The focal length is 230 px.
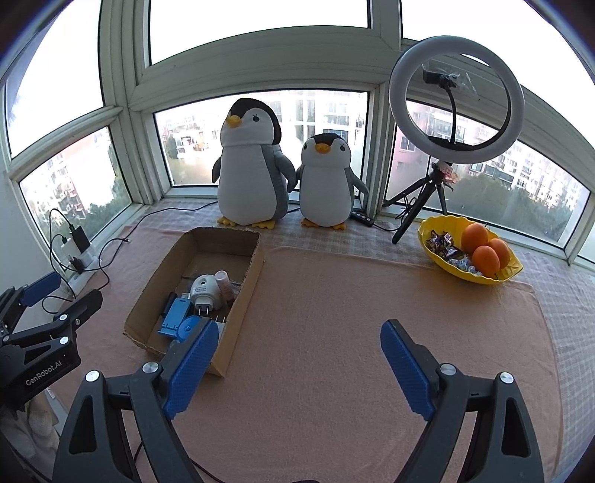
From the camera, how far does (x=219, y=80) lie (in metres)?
0.391

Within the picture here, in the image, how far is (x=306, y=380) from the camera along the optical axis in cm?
28.6

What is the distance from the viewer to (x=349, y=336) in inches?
13.15

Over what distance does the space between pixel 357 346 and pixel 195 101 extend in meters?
0.693

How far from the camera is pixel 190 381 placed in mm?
74

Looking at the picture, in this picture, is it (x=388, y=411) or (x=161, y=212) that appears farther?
(x=161, y=212)

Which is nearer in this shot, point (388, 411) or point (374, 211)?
point (388, 411)

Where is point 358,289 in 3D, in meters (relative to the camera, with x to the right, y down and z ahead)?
(0.107, 0.056, 0.401)

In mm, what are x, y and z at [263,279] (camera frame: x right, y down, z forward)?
(-66, 40, 422)

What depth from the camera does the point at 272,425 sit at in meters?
0.237

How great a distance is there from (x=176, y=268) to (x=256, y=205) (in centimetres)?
22.5

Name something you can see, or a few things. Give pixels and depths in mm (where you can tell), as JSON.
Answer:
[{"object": "box", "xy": [245, 282], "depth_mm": 350}, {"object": "tripod", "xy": [456, 100]}]

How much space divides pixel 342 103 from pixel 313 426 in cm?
61.0

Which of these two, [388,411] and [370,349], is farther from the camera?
[370,349]

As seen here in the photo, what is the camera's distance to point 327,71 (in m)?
0.347

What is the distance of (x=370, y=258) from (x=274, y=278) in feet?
0.646

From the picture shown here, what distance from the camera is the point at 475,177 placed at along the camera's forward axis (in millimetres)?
457

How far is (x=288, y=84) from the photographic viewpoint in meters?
0.405
